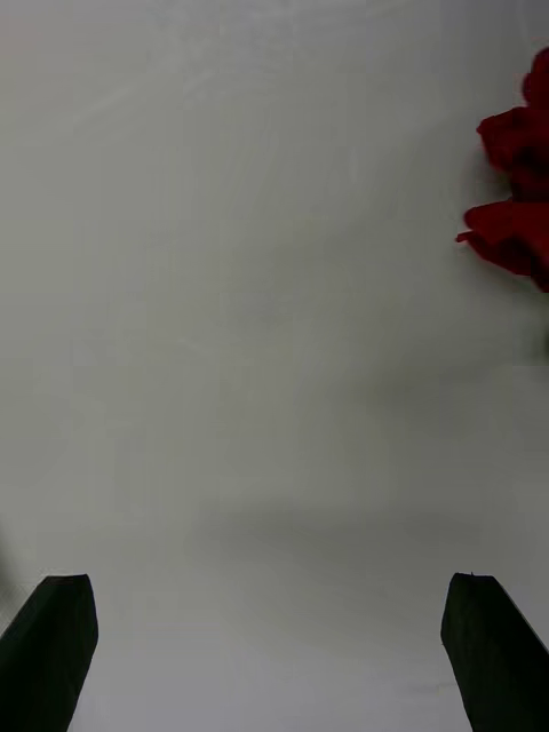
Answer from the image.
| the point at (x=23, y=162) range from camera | 15 cm |
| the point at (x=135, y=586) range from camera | 21 cm |
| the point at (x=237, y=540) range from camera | 19 cm |
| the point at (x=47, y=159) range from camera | 15 cm |
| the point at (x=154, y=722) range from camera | 25 cm |
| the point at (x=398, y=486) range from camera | 18 cm |
